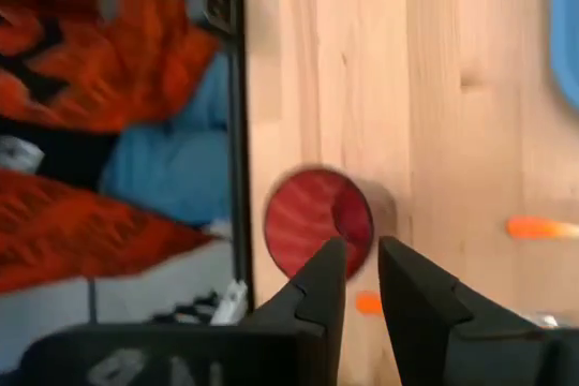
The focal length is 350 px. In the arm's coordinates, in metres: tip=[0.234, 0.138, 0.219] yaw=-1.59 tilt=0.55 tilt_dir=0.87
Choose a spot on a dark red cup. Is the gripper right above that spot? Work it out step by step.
Dark red cup: pixel (320, 204)
Where the gripper would land: (450, 208)
Error right in the image ≈ -0.073 m
Error up in the image ≈ 0.009 m
Image right, in the arm's axes = (cos(yaw), sin(yaw)) = (cos(-1.59), sin(-1.59)) = (-0.019, -1.000)
Image up, in the arm's axes = (-sin(yaw), cos(yaw)) = (1.000, -0.019)
Move = error right × image right + error up × image up = -0.073 × (-0.019, -1.000) + 0.009 × (1.000, -0.019) = (0.010, 0.073) m
Goal = tip + move = (0.234, 0.138) + (0.010, 0.073) = (0.244, 0.211) m
Distance to move = √(0.010² + 0.073²) = 0.074 m
Lined up (within 0.02 m)? 0.074 ≥ 0.02, so no
